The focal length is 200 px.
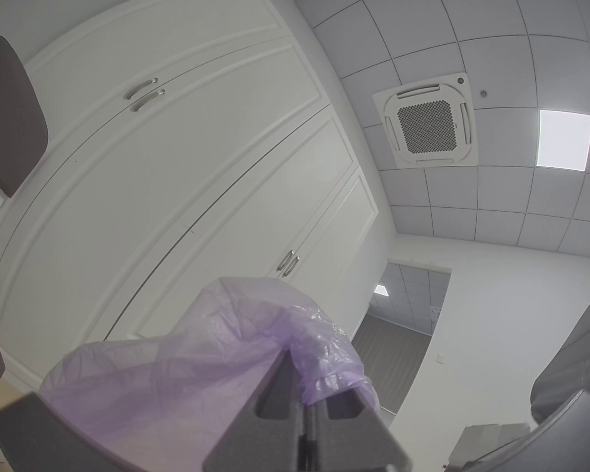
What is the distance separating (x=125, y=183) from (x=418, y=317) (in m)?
6.298

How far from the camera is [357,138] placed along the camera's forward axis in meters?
2.047

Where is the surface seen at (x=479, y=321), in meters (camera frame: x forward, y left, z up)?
(1.506, -1.963, -0.919)

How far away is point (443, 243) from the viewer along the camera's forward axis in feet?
7.783

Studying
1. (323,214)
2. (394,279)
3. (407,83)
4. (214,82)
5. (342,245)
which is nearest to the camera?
(214,82)

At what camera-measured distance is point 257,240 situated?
75.3 cm

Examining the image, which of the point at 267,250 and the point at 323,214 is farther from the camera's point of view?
the point at 323,214

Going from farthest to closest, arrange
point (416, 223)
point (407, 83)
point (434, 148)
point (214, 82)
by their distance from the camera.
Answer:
point (416, 223) → point (434, 148) → point (407, 83) → point (214, 82)

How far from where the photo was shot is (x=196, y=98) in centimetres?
53.1

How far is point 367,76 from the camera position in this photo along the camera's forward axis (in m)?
1.550

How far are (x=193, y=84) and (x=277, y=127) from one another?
1.155ft

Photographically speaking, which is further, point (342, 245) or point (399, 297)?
point (399, 297)

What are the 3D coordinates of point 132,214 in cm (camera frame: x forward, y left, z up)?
(47.1, 45.7, 6.1)

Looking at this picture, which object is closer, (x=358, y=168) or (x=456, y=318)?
(x=358, y=168)

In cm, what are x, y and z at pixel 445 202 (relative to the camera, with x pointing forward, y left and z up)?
(202.1, -181.7, 41.8)

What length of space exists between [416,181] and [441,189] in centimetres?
31.7

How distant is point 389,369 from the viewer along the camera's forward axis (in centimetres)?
523.1

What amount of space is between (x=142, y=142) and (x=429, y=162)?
7.685ft

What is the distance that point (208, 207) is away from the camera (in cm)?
62.0

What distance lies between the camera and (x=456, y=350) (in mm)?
1500

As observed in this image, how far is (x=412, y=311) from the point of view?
467.2 cm

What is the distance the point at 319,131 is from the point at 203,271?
2.617ft

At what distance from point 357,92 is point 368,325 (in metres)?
7.208
